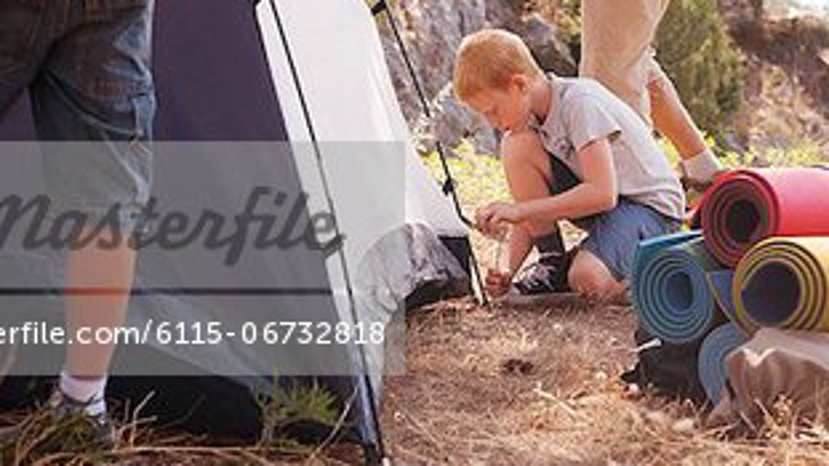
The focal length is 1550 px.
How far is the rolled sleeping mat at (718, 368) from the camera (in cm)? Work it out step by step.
Opposite edges: (739, 325), (707, 400)
Physical size ≈ 15.5 cm
Size in pixels = √((739 − 707)² + (400 − 325)²) = 82 px
Depth = focal length × physical size / size in pixels = 1550 × 15.5 / 82 = 293.0 cm
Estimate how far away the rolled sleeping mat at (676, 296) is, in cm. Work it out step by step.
Opposite edges: (684, 239), (684, 344)
Physical size ≈ 20.5 cm
Size in pixels = 344 − 239 = 105 px
Depth = focal length × physical size / size in pixels = 1550 × 20.5 / 105 = 302.6 cm
